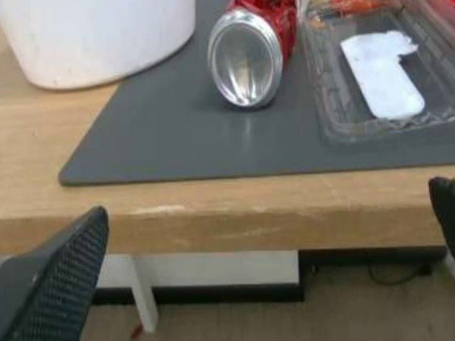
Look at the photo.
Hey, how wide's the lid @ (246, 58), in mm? 55 millimeters
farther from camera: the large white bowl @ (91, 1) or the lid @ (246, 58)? the large white bowl
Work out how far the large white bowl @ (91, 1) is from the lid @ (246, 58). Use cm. 14.9 centimeters
